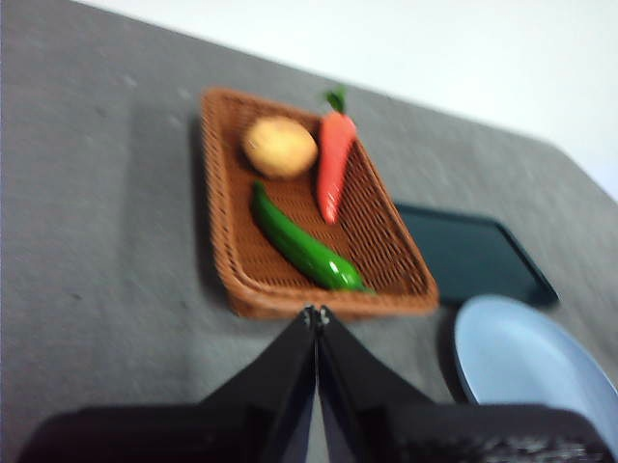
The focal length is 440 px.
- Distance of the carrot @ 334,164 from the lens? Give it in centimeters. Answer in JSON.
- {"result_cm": 48.0}
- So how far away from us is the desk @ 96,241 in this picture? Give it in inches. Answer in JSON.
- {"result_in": 13.4}
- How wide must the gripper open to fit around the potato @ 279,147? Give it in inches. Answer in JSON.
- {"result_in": 2.6}
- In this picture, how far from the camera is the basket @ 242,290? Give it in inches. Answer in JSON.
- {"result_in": 11.4}
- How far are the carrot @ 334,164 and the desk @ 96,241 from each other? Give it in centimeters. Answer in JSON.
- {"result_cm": 24.9}
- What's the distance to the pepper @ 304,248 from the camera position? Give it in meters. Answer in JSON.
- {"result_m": 0.381}
